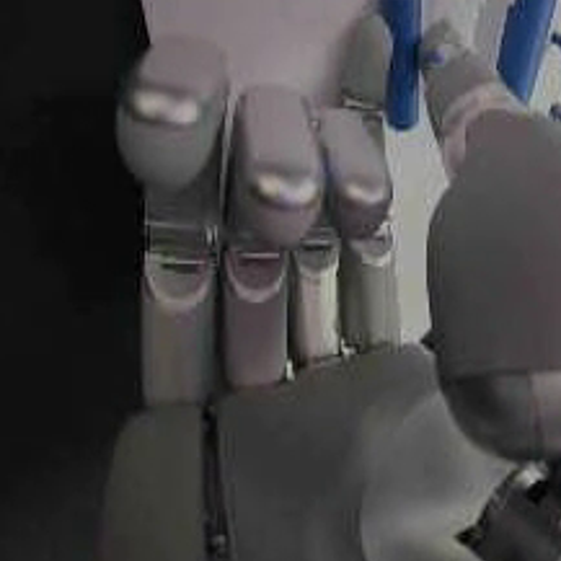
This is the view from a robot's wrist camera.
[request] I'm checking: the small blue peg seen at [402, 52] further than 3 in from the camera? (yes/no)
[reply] yes
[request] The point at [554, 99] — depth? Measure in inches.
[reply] 9.8
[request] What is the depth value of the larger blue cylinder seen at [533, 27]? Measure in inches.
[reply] 4.3
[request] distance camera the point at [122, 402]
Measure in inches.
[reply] 6.7
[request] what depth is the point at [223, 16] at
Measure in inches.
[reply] 3.4
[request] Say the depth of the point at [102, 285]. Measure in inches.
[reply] 5.0
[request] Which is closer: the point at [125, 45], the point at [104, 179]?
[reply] point at [125, 45]
